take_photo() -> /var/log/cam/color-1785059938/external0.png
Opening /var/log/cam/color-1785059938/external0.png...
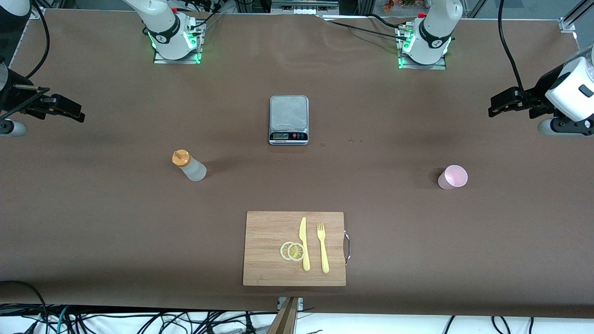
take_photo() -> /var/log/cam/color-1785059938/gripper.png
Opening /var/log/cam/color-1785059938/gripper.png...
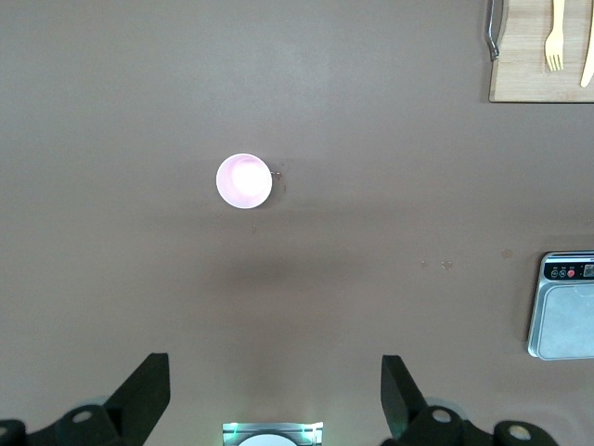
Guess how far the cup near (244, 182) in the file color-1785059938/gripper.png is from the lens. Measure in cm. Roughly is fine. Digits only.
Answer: 53
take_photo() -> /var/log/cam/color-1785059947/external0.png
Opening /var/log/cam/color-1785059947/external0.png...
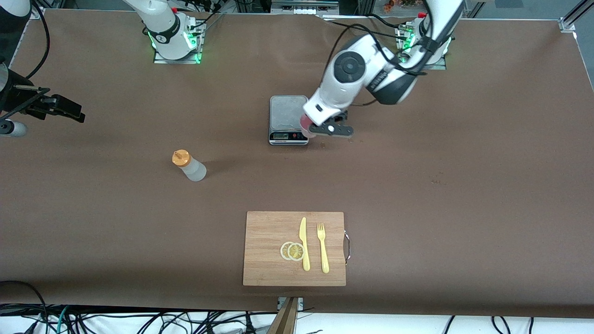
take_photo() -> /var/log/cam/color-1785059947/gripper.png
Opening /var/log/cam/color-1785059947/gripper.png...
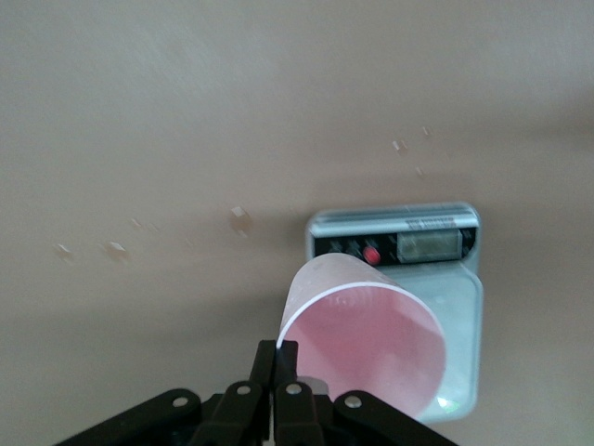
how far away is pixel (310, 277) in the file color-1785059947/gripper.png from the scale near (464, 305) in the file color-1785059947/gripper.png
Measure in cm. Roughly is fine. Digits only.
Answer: 18
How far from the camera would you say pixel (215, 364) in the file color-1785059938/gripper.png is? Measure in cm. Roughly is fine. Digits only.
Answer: 66
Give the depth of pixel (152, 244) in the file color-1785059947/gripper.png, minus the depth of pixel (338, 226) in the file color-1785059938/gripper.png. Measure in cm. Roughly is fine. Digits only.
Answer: -30
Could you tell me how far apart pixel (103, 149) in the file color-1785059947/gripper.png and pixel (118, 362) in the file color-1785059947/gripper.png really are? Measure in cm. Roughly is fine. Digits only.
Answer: 19
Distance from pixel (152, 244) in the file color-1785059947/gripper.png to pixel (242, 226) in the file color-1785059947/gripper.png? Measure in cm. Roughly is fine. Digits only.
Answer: 8
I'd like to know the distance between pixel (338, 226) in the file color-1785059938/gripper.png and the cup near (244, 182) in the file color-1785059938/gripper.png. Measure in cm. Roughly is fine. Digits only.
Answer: 17
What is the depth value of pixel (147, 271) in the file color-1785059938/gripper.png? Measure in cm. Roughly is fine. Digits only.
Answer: 61
